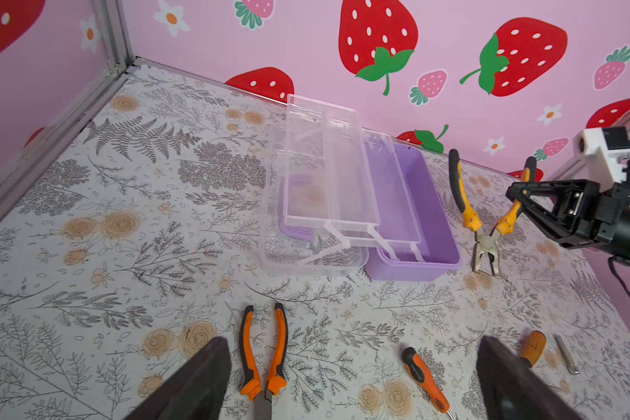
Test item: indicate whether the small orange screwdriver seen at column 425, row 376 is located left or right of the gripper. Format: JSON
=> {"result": "right"}
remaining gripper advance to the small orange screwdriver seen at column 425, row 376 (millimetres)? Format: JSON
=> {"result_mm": 171}
